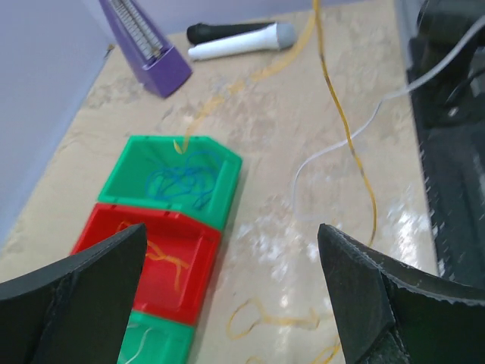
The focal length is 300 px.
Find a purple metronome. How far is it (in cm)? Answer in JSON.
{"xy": [155, 61], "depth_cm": 58.6}
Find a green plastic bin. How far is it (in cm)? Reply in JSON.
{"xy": [192, 183], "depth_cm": 48.8}
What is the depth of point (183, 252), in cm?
42.6
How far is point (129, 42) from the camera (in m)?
0.556
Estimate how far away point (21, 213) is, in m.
0.569
